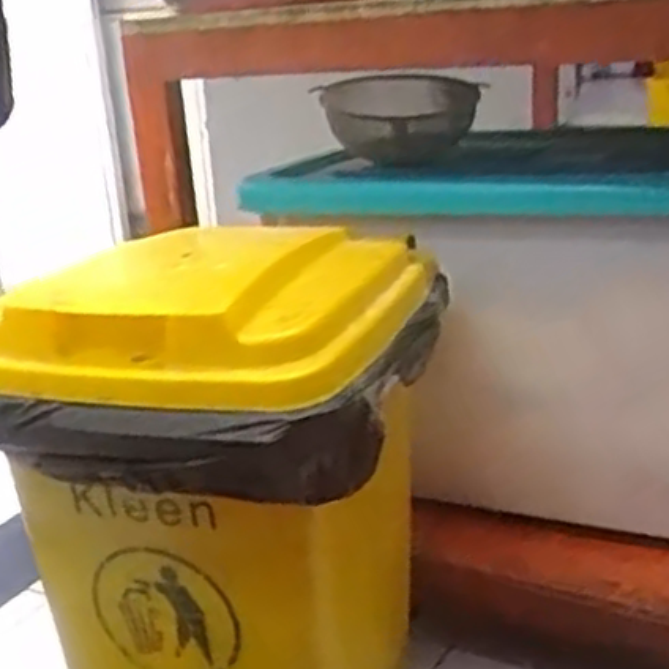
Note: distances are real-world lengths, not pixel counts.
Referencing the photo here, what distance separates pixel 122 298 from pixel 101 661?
20.51 inches

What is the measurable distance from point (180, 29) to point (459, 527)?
724mm

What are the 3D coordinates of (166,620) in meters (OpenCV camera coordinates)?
(-0.163, 0.278, 0.949)

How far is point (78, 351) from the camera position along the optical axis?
0.847m

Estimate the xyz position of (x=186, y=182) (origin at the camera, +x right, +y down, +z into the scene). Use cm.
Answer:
(-18.1, -18.4, 123.1)

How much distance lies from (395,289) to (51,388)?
13.40 inches

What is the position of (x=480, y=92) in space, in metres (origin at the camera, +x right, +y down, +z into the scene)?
(0.194, -0.323, 1.380)

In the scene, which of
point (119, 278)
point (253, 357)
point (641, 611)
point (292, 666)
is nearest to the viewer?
point (253, 357)

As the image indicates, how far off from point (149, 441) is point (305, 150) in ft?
2.036

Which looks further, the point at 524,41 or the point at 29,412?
the point at 524,41

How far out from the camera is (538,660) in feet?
4.325

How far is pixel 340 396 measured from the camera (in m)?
0.803

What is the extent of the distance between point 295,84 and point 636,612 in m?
0.784

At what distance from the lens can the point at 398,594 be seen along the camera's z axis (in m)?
1.144

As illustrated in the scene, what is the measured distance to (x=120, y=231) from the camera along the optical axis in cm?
133.4

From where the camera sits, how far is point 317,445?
2.610 ft

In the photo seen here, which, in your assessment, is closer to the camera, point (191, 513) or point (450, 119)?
point (191, 513)

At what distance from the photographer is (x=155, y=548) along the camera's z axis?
2.995ft

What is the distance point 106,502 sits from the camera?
910 mm

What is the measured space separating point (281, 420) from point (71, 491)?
0.836 feet

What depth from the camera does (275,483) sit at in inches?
31.65

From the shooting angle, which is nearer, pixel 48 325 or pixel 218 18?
pixel 48 325

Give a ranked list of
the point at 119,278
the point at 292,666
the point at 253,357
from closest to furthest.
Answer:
the point at 253,357, the point at 292,666, the point at 119,278
